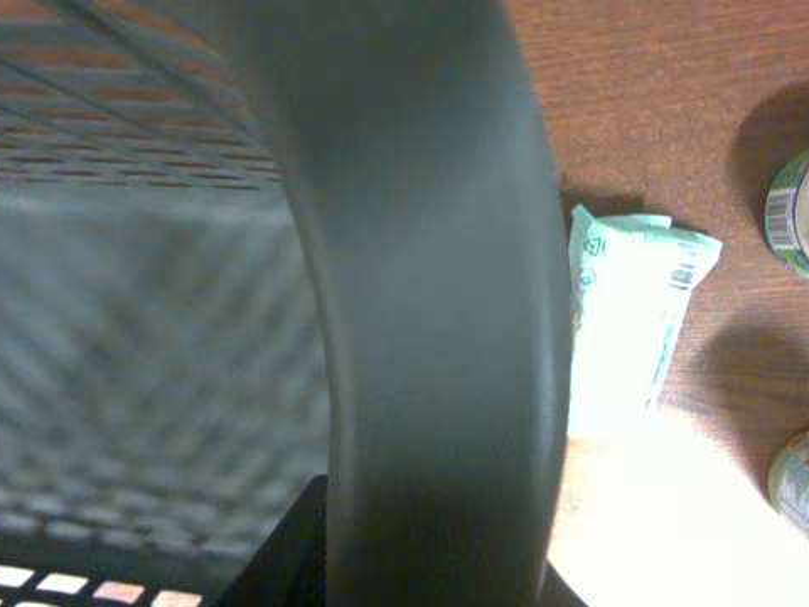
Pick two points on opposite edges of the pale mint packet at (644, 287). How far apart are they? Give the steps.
Real size: about 10.3 cm
Endpoints: (643, 414), (645, 215)
Apparent size = sqrt((645 - 643)^2 + (414 - 215)^2) = 199 px
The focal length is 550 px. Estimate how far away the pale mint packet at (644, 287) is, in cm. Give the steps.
Depth = focal length * real size / apparent size = 550 * 10.3 / 199 = 28.5 cm
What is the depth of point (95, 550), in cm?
32.9
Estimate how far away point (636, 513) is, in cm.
31.9
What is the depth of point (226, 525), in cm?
32.0
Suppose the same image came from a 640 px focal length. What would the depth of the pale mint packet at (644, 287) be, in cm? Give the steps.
Depth = focal length * real size / apparent size = 640 * 10.3 / 199 = 33.1 cm
